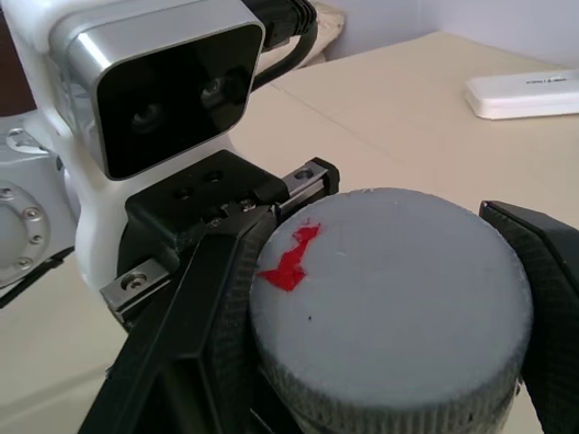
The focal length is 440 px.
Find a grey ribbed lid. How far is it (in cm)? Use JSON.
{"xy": [390, 306], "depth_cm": 7.0}
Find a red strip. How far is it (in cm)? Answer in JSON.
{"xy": [288, 273], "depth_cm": 7.6}
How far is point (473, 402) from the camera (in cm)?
6.0
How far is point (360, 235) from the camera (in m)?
0.082
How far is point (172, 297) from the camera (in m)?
0.065
